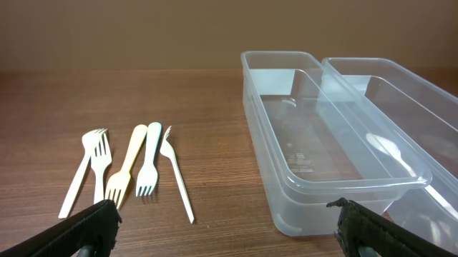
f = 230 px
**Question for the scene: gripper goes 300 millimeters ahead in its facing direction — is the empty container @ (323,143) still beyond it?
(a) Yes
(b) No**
(b) No

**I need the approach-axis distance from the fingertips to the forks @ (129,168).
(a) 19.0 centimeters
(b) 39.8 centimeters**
(a) 19.0 centimeters

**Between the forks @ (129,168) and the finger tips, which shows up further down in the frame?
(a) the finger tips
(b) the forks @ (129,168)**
(a) the finger tips

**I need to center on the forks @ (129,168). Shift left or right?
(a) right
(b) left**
(b) left

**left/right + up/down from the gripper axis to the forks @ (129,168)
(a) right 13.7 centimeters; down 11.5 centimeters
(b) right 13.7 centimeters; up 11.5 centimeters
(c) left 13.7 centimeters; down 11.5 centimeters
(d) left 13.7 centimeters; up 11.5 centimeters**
(c) left 13.7 centimeters; down 11.5 centimeters

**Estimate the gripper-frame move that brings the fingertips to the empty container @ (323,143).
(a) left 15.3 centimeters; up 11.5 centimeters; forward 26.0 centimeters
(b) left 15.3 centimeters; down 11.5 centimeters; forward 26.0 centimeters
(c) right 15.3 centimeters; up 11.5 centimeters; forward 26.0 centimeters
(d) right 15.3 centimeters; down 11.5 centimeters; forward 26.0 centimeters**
(d) right 15.3 centimeters; down 11.5 centimeters; forward 26.0 centimeters

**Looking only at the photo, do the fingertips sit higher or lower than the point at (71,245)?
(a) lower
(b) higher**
(b) higher

